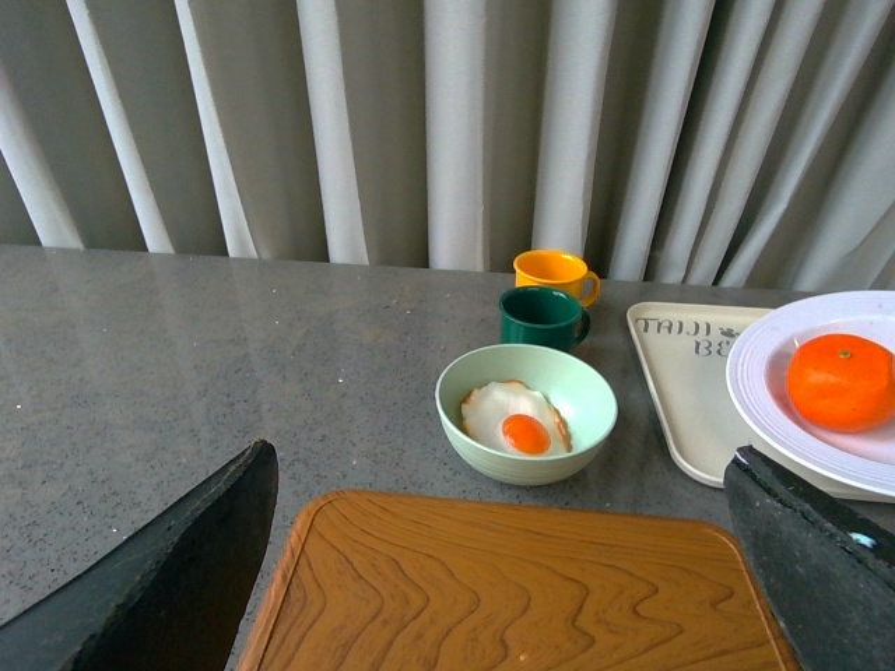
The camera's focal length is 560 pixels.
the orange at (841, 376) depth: 0.414 m
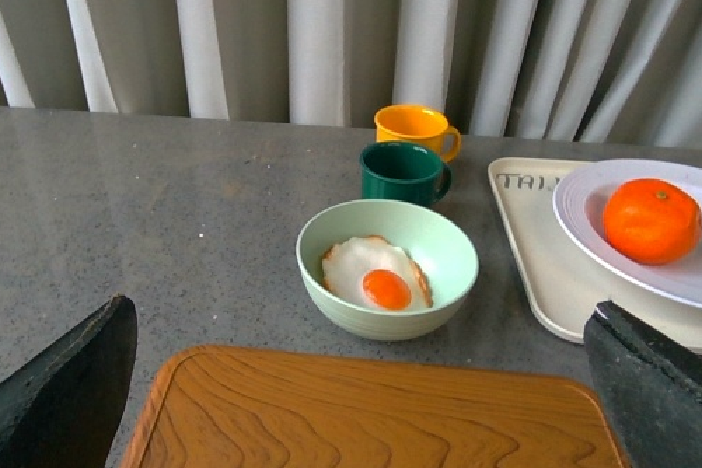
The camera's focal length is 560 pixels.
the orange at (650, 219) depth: 0.455 m
